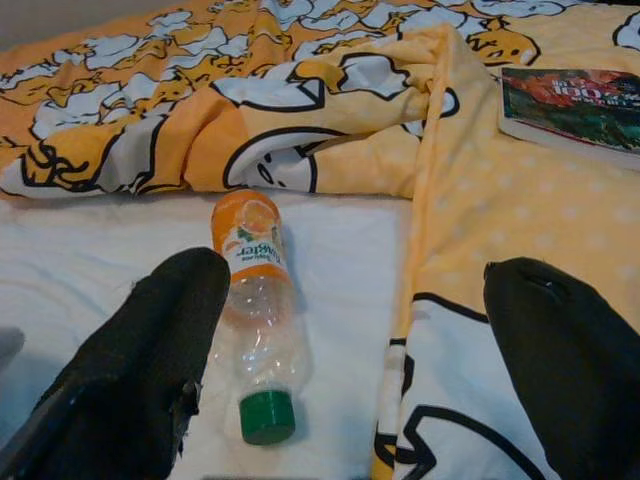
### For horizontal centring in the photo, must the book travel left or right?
left

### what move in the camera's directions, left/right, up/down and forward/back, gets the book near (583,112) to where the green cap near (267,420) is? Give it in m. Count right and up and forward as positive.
-0.269, -0.211, -0.160

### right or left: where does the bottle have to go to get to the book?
right

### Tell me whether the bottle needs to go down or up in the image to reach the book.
up

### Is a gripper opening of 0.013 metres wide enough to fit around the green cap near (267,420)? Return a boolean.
False

